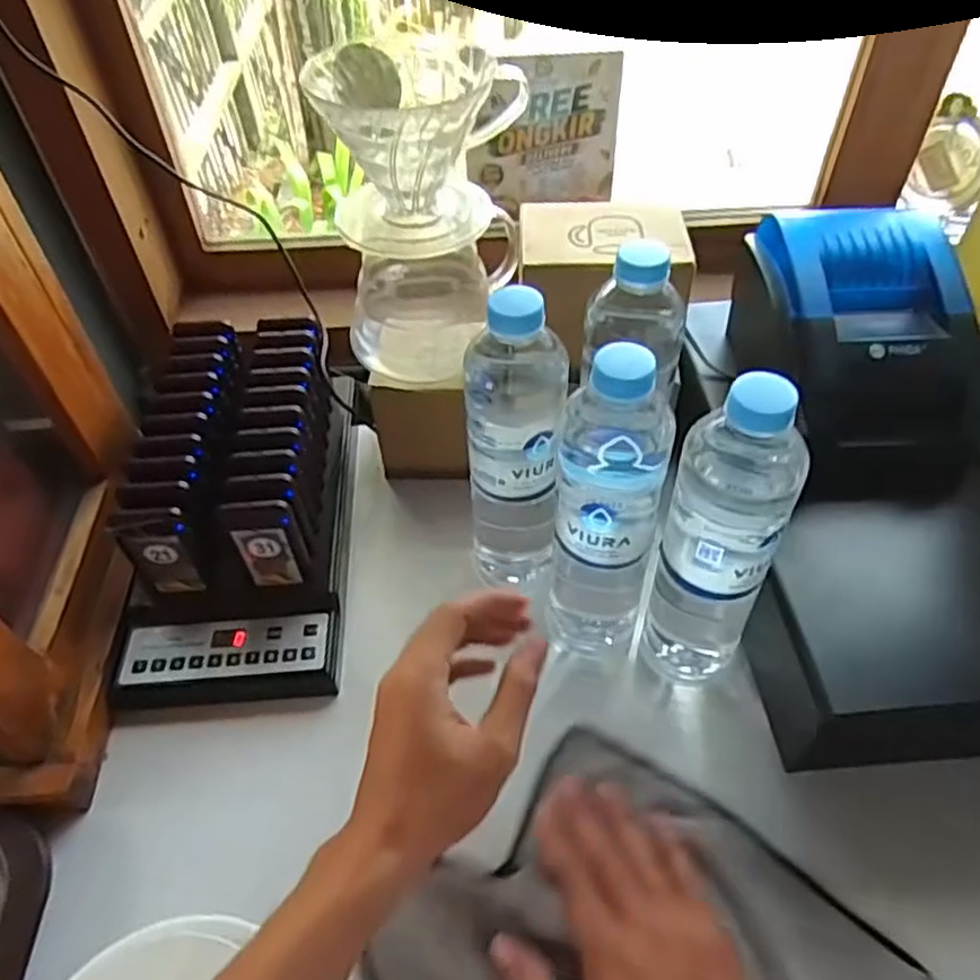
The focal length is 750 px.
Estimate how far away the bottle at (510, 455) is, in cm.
47.2
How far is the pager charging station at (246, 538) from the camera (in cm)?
54.9
